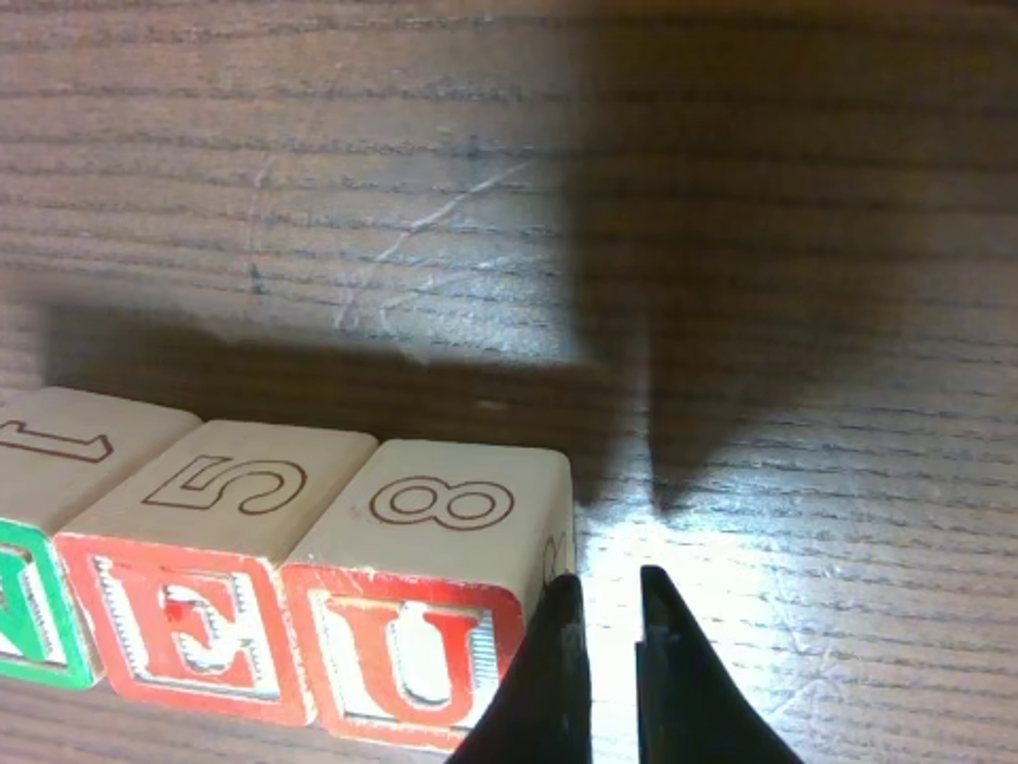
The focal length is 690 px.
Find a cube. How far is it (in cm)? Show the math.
Pixel: (32, 463)
Edge pixels: (9, 676), (71, 392)
Apparent size = √((71 − 9)² + (676 − 392)²) = 291 px
Physical size ≈ 4.2 cm
Distance = focal length × physical size ÷ apparent size = 690 × 4.2 ÷ 291 = 10.0 cm
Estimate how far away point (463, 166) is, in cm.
8.8
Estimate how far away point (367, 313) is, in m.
0.099
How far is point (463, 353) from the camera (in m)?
0.099
